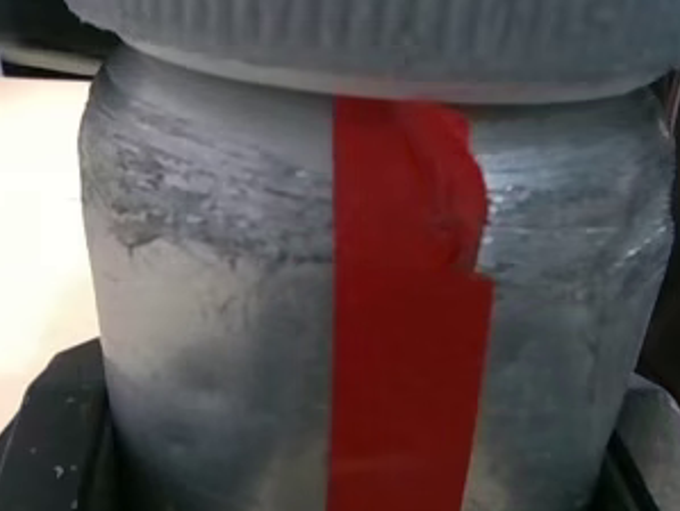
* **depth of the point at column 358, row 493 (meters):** 0.064
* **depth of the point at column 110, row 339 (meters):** 0.070
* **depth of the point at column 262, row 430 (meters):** 0.062
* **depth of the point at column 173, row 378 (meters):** 0.064
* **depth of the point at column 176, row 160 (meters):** 0.060
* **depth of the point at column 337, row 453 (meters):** 0.062
